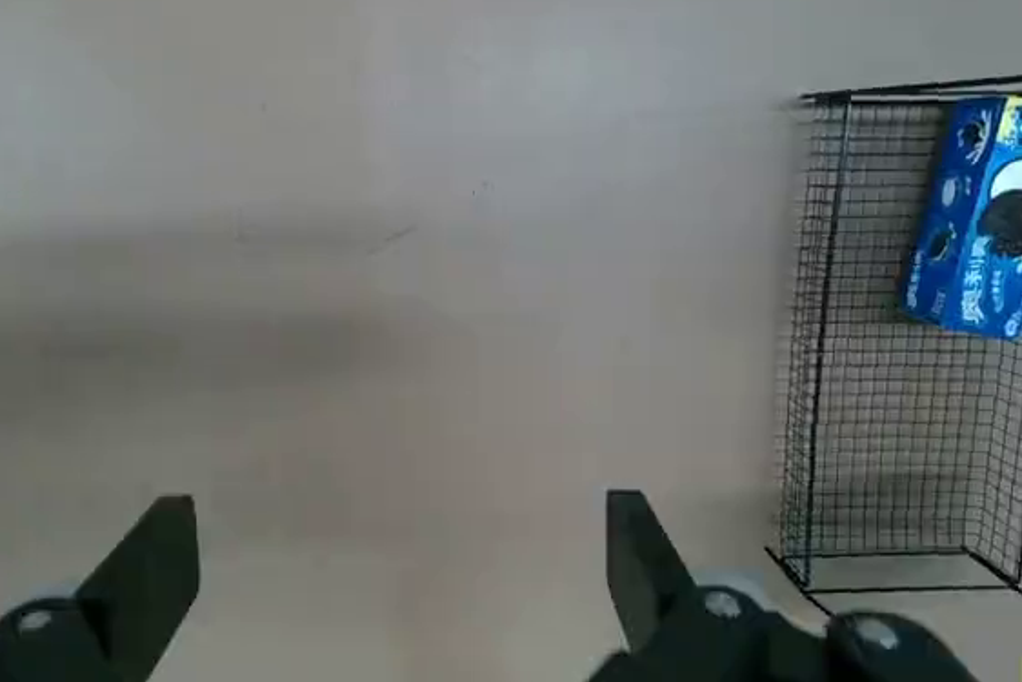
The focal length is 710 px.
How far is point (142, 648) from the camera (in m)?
0.115
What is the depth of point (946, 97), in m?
0.557
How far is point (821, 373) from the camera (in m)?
0.545
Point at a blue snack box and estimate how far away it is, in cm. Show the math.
Pixel: (966, 271)
Endpoints: (962, 102), (962, 330)
Apparent size = 330 − 102 = 228 px
Physical size ≈ 17.4 cm
Distance from the camera = focal length × physical size / apparent size = 710 × 17.4 / 228 = 54.2 cm
